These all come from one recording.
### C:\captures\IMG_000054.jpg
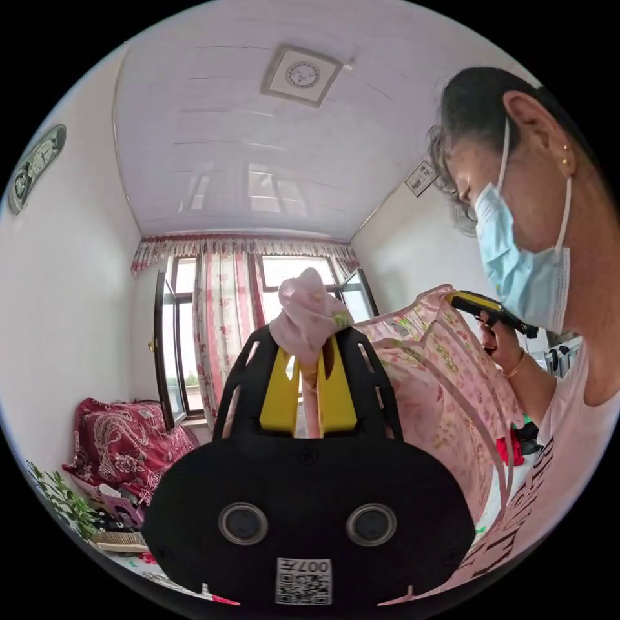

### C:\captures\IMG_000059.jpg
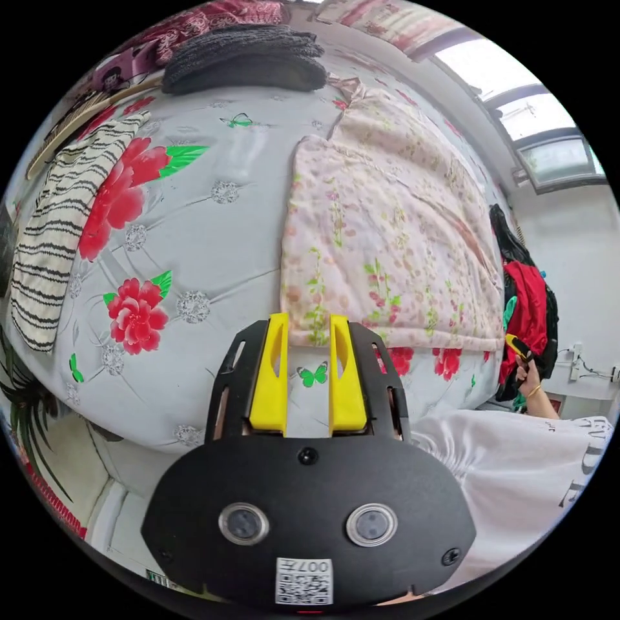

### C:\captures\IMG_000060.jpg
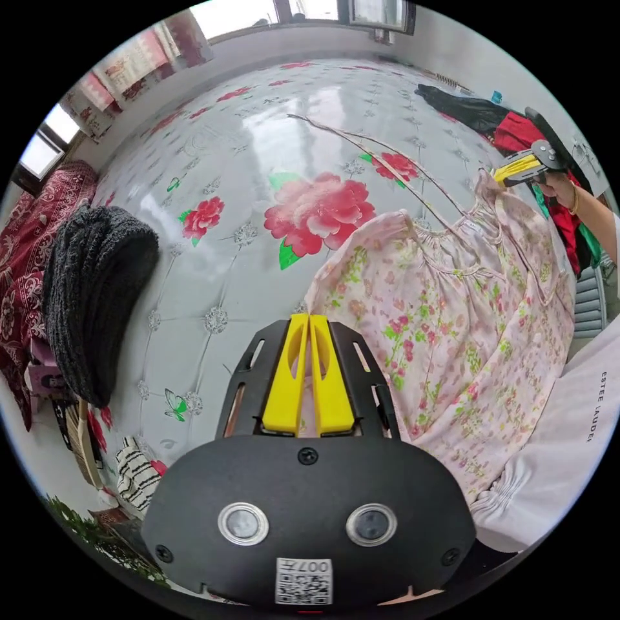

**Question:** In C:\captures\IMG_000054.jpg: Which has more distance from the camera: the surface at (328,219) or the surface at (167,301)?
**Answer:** Looks like the surface at (328,219).

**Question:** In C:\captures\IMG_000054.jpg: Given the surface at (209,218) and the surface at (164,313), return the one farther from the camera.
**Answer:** The surface at (209,218) is the farther one.

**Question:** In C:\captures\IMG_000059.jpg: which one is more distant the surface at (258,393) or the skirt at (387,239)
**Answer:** The skirt at (387,239) is deeper.

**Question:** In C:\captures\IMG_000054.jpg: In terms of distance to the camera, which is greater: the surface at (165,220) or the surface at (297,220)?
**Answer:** It would be the surface at (297,220).

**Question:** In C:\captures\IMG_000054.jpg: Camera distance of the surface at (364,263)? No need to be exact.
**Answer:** Somewhere near 9 feet.

